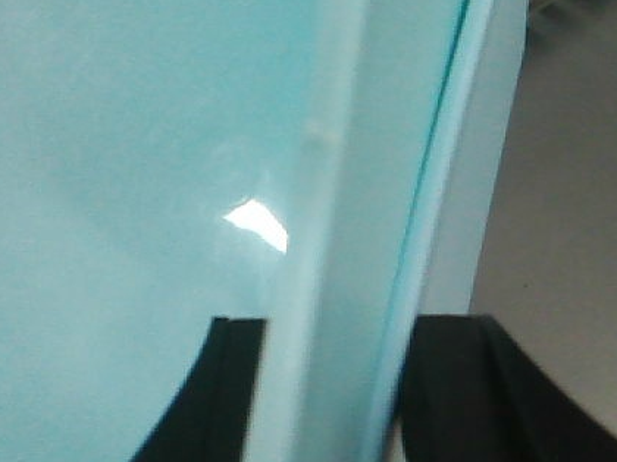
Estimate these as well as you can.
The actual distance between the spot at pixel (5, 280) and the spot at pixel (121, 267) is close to 3.4 cm.
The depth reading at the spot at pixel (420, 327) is 10.6 cm.
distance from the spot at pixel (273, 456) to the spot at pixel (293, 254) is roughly 2.2 cm
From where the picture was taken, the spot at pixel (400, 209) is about 10.9 cm away.
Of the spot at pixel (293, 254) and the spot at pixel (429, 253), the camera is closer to the spot at pixel (293, 254).
